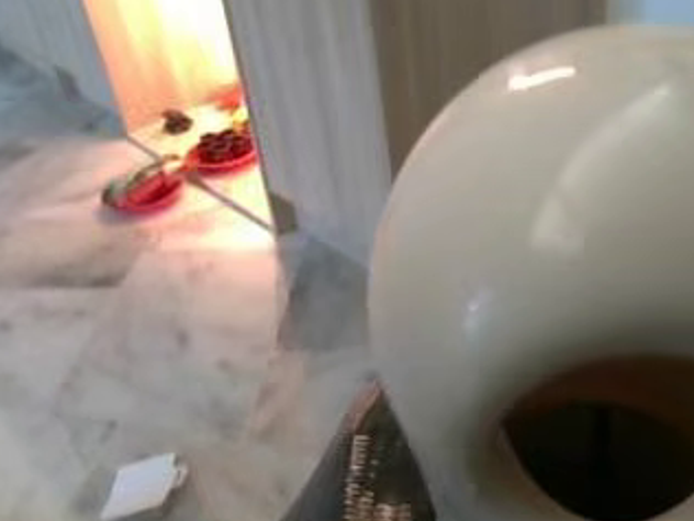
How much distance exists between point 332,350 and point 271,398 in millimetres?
126

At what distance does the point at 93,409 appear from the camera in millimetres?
1318

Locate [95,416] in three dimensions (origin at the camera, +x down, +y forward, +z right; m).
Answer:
(0.221, 1.303, -0.348)

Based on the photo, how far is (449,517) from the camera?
5.7 cm

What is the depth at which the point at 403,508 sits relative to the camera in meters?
0.066

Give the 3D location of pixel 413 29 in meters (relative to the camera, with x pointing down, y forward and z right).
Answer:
(-0.301, 1.198, 0.091)

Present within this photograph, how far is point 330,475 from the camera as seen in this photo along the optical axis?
0.070m

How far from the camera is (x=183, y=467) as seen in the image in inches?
46.67

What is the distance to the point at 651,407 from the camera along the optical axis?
59 mm

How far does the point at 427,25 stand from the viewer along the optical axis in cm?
121.0

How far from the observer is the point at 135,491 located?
115.2 cm

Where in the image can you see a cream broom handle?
(633, 256)
